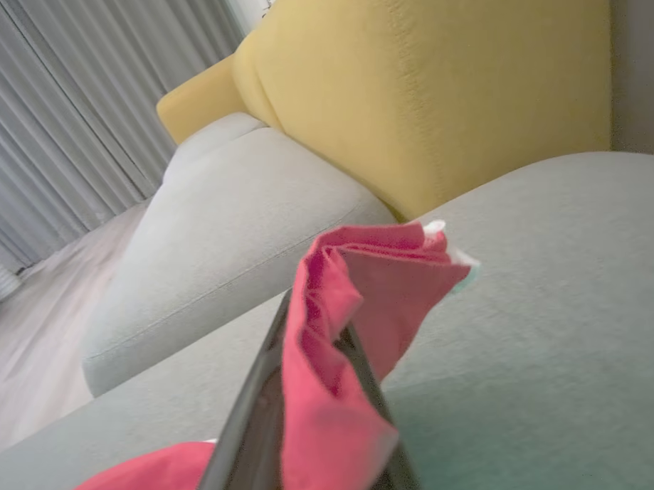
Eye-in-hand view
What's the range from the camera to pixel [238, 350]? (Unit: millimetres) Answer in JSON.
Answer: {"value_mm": 301}
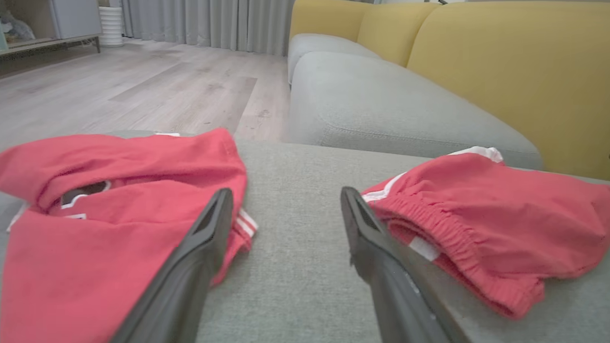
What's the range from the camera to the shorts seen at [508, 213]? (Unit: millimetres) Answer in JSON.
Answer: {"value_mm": 208}
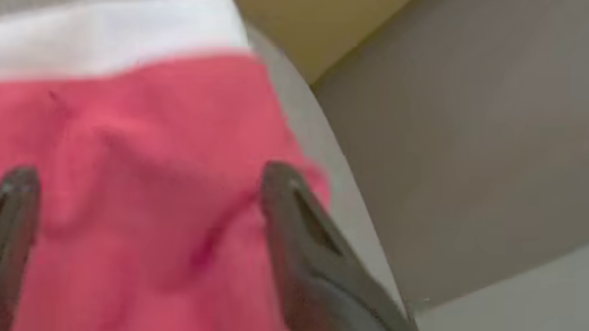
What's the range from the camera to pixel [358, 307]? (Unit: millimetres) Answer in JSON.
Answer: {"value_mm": 80}
